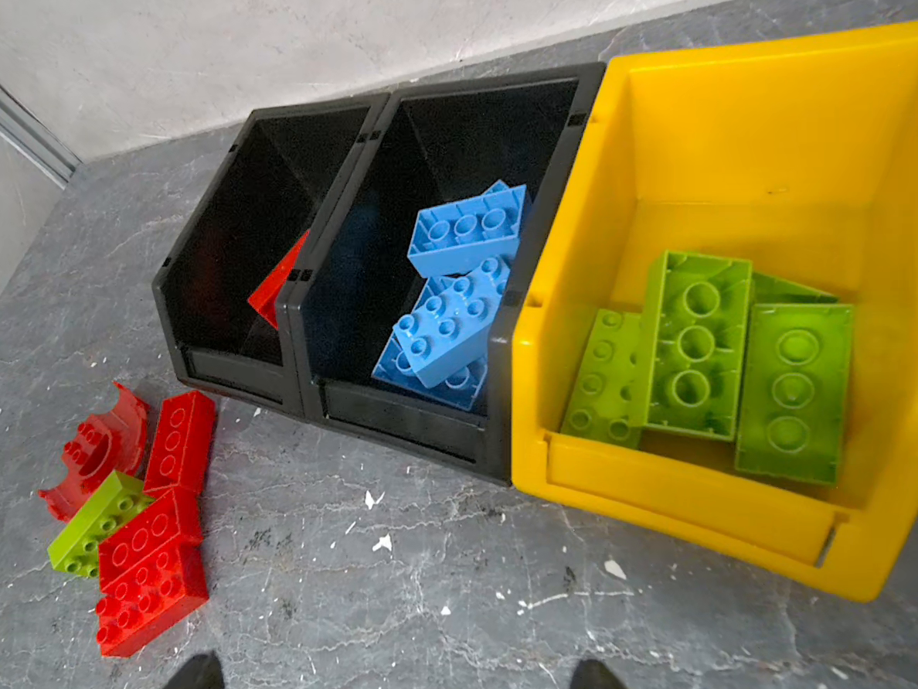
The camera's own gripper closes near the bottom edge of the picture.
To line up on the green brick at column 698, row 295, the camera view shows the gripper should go up.
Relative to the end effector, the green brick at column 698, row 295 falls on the right.
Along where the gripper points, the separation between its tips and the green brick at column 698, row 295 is 130 millimeters.
